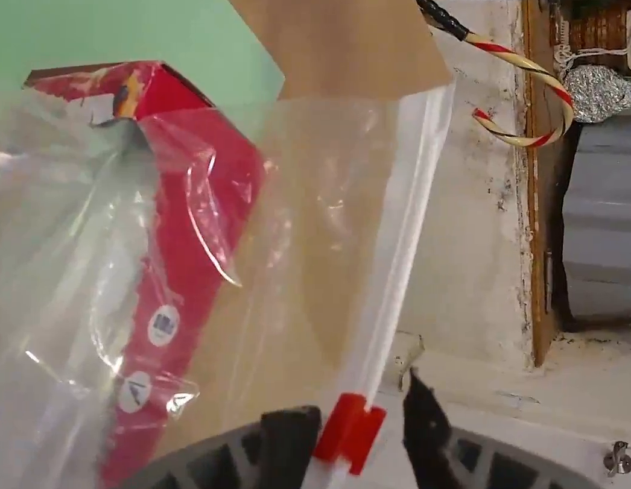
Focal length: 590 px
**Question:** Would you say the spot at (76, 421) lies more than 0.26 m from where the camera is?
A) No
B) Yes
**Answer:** A

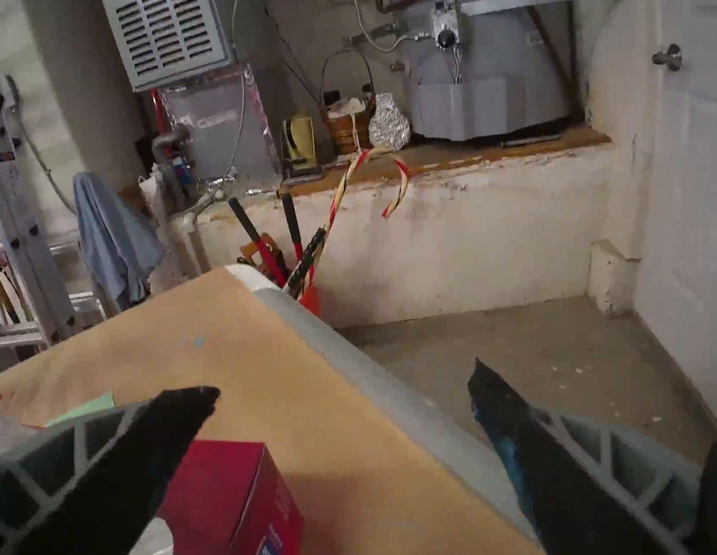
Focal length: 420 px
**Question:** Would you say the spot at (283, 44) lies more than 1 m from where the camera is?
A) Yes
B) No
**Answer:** A

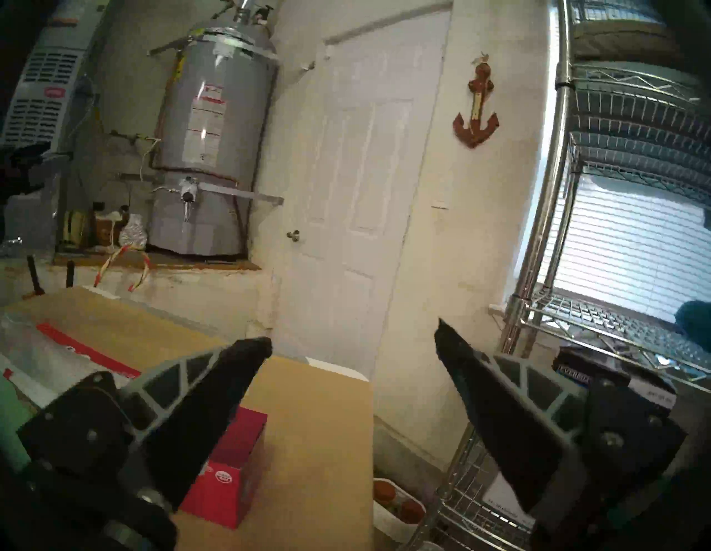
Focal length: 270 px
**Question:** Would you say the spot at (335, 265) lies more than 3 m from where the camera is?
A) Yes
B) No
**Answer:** B

